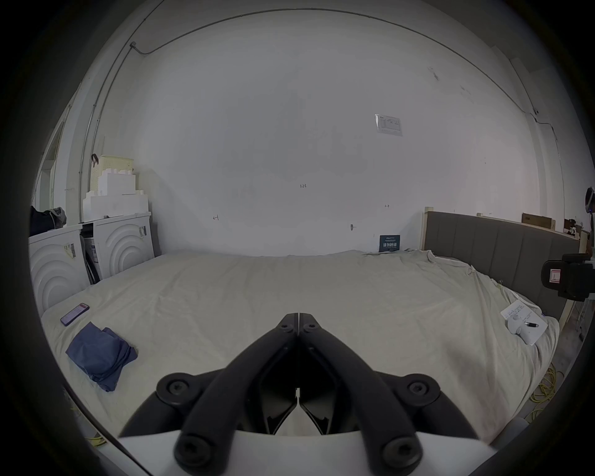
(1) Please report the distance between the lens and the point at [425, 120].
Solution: 100.3 cm.
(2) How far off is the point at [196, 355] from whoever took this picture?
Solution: 30.8 cm.
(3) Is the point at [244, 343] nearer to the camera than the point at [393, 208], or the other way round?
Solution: The point at [244, 343].
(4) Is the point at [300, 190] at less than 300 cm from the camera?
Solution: Yes.
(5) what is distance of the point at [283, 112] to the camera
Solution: 105.2 cm.
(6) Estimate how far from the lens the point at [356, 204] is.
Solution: 116.8 cm.
